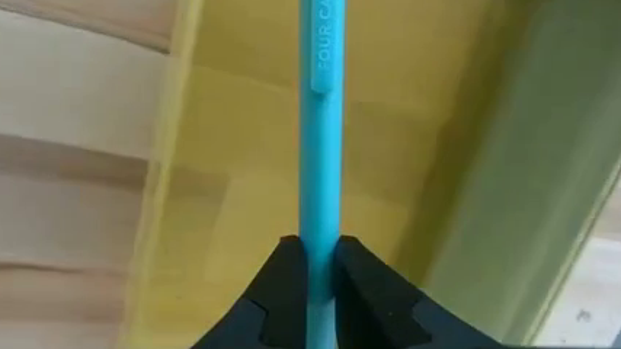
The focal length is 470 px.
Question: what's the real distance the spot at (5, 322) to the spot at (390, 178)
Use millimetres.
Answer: 156 mm

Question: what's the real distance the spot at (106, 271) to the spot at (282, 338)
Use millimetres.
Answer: 128 mm

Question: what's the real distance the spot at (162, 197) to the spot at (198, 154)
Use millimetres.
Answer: 20 mm

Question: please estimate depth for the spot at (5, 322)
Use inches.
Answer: 6.3 in

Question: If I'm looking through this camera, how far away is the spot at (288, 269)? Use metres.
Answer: 0.086 m

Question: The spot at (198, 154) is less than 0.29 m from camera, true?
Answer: yes

